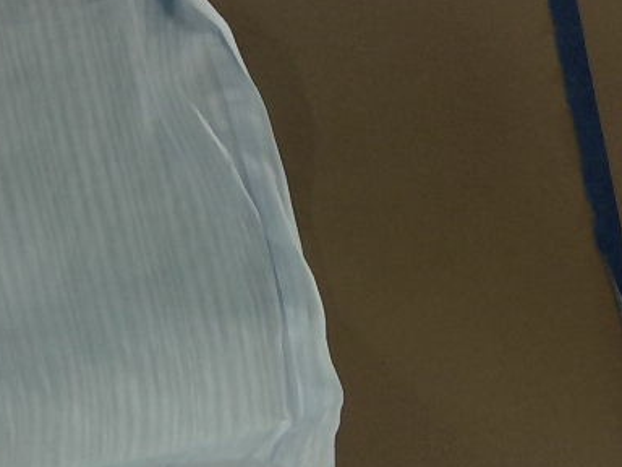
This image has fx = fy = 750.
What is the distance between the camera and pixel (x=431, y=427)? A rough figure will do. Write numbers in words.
two hundred eighty-two millimetres
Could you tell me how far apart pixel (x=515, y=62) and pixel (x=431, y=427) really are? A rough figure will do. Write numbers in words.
one hundred thirty-four millimetres
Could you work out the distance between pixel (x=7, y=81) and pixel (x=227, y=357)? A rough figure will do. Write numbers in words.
one hundred thirty millimetres
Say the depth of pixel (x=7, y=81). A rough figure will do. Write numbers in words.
two hundred sixty-five millimetres
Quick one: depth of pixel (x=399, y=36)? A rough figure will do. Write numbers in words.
two hundred sixty-seven millimetres
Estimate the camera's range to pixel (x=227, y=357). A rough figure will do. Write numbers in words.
two hundred seventy-seven millimetres
